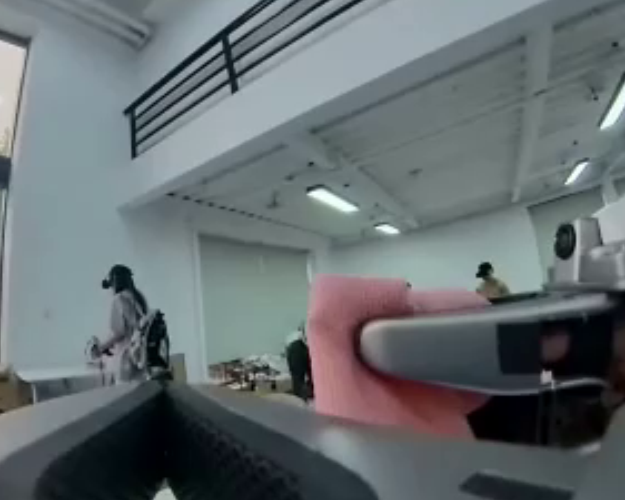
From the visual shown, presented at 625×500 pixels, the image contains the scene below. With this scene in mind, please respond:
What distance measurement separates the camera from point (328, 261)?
7584 millimetres

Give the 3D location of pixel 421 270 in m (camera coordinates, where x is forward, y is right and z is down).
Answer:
(7.128, 2.147, 0.396)

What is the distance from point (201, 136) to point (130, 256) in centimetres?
157.0

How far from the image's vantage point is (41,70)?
2.504 metres

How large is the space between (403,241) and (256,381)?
4.297 m

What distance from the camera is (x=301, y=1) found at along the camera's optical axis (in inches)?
100.53

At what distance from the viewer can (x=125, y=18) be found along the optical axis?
3.142 m

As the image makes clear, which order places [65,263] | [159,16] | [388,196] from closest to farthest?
[65,263] < [159,16] < [388,196]

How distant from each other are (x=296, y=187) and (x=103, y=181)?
2399 mm

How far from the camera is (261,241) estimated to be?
5.571 meters

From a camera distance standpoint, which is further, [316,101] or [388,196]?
[388,196]

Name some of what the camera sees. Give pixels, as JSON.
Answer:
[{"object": "cloth", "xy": [336, 381]}]

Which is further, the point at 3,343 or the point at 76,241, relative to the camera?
the point at 76,241

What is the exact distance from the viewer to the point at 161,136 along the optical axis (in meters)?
3.305

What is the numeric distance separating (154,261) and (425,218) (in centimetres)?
523.0

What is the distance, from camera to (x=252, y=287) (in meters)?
5.292

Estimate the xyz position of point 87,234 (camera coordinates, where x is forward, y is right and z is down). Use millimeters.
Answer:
(2812, -2173, -130)

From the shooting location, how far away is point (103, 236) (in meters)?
2.982
